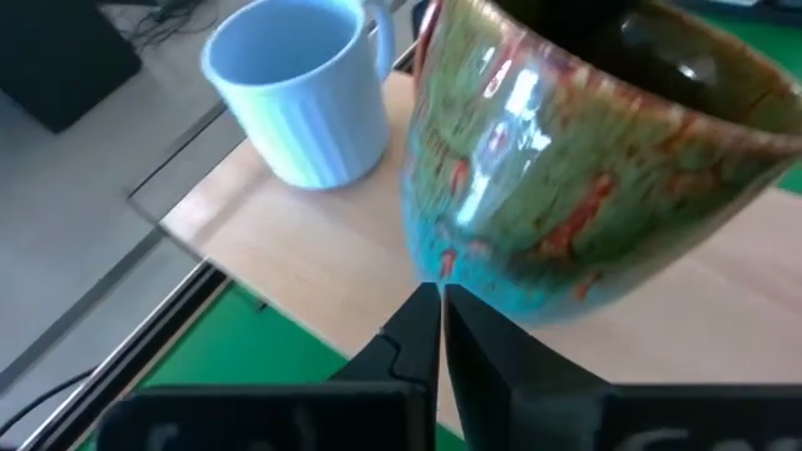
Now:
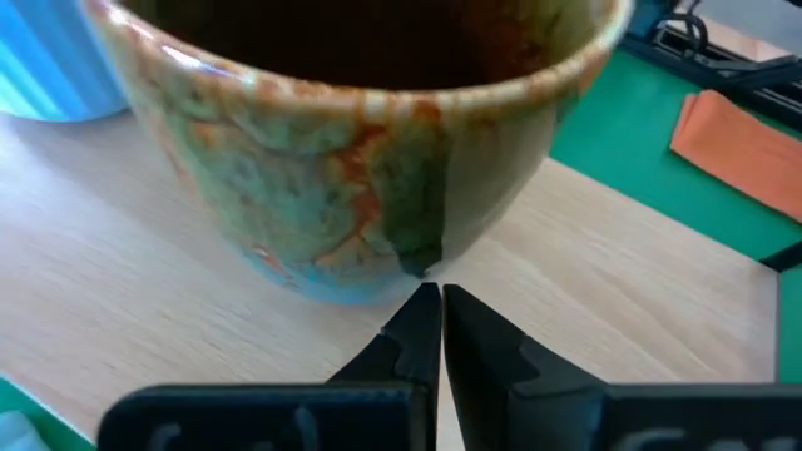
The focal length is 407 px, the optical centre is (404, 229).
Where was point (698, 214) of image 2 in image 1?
out of view
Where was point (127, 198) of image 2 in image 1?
[378, 234]
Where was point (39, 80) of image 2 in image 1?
[329, 164]
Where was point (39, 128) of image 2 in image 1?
[320, 193]
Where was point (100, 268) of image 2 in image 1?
[373, 283]
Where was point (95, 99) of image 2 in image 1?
[355, 170]
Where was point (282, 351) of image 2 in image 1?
hidden
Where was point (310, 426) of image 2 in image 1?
on the gripper
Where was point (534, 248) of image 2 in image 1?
[701, 248]
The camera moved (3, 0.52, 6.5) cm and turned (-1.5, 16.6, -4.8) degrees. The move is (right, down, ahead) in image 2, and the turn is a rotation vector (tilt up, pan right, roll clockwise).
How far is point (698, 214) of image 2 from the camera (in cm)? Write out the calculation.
In image 1: out of view, so can't triangulate
Depth by eye ≈ 40.5 cm
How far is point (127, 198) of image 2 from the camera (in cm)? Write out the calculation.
In image 1: (378, 234)
Lens distortion: small
With the camera's turn undone = (378, 234) rotated by (1.5, -16.6, 4.8) degrees = (254, 216)
Shift in x = 254 - 127 = 127 px
Pixels from centre = 254 - 404 = -150 px
Depth = (focal length · move right - pixels from centre · move ahead) / shift = (407 · 3 - (-150) · 6.5) / 127 = (1221 - (-975)) / 127 = 2196 / 127 = 17.3 cm
